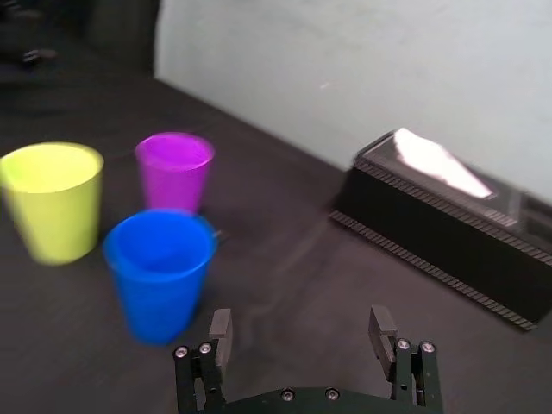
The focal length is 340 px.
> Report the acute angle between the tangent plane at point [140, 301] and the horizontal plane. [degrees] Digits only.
82
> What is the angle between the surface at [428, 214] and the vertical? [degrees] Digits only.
1
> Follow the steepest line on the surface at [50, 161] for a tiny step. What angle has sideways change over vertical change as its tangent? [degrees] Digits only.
20
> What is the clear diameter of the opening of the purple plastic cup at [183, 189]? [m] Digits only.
0.06
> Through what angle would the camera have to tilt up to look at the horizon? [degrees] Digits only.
34
